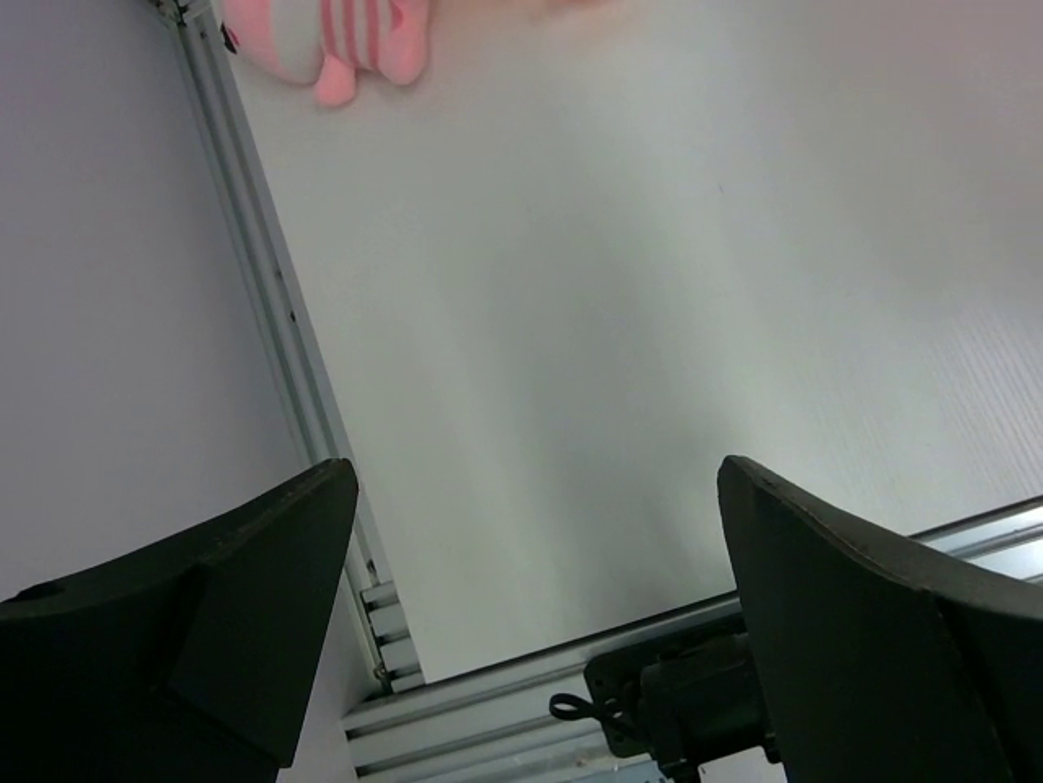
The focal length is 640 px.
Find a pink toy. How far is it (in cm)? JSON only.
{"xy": [310, 41], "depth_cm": 50.8}
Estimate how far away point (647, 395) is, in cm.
47.0
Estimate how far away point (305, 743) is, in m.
0.476
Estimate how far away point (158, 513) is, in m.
0.429
